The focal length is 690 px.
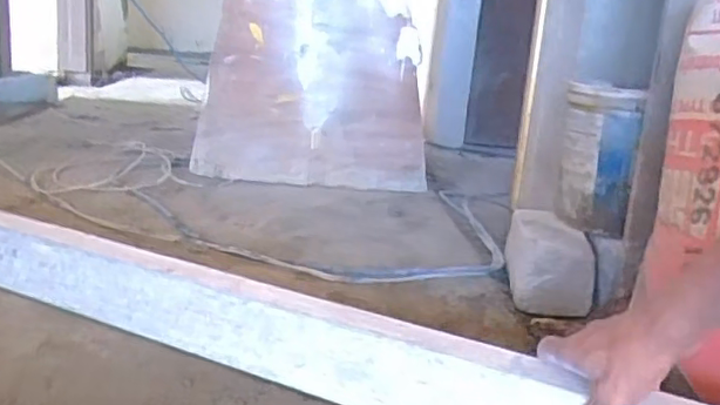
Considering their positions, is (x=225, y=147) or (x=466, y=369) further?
(x=225, y=147)

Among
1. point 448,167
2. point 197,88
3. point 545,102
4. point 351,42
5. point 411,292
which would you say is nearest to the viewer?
point 411,292

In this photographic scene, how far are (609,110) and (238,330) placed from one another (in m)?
0.596

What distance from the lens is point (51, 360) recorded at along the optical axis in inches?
27.12

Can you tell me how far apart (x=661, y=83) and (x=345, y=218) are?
0.573m

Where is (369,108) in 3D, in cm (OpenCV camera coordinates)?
(2.1, -20.3, 150.0)

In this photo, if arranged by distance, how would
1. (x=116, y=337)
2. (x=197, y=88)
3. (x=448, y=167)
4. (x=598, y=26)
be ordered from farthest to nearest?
(x=197, y=88) > (x=448, y=167) > (x=598, y=26) > (x=116, y=337)

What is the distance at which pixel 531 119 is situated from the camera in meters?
1.337

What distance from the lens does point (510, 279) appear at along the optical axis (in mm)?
1001

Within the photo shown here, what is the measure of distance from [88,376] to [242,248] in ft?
1.298

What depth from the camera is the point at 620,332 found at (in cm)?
49.1

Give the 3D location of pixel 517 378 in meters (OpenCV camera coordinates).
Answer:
(0.126, 0.140, 0.555)

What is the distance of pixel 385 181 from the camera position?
1.516 metres

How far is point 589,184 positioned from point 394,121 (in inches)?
22.89

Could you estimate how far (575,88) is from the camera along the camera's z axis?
1.010 metres

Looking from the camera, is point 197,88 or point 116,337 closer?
point 116,337

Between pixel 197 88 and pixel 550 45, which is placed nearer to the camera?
pixel 550 45

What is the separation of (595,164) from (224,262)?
55.2cm

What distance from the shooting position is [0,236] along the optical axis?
0.849 metres

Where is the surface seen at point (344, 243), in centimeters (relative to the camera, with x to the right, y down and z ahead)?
(-2.6, 6.7, 113.9)

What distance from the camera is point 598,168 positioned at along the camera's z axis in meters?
0.988

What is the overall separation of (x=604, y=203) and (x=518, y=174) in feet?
1.352

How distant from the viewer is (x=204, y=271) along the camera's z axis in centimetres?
73.6
